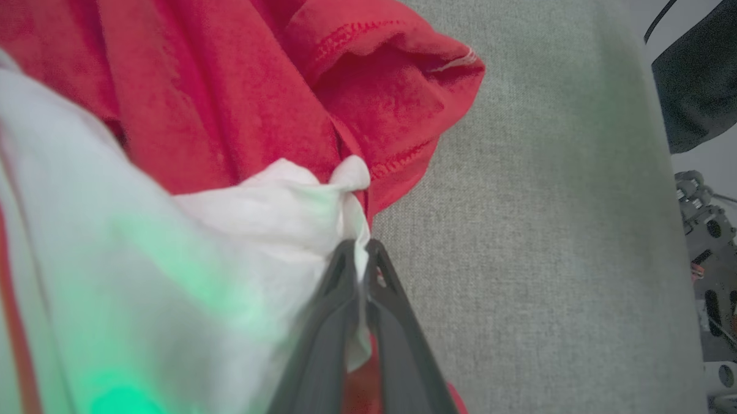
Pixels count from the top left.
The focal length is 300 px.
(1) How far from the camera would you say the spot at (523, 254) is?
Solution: 0.136 meters.
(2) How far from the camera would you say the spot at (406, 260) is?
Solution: 0.122 meters.
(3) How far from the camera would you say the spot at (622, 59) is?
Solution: 0.181 meters.
